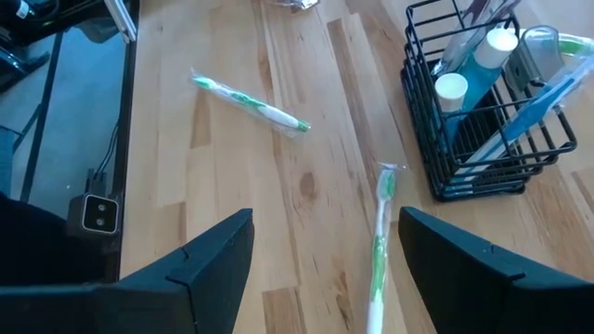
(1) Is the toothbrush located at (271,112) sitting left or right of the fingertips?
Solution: left
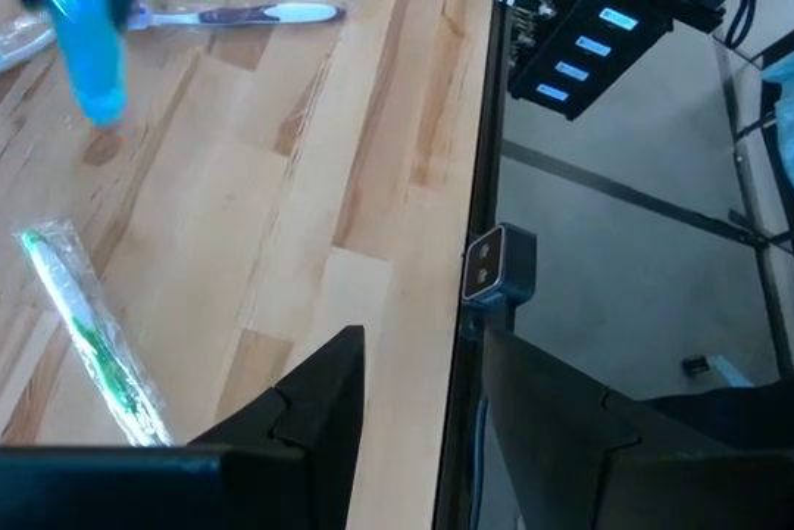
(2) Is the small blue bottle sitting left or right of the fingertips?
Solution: left
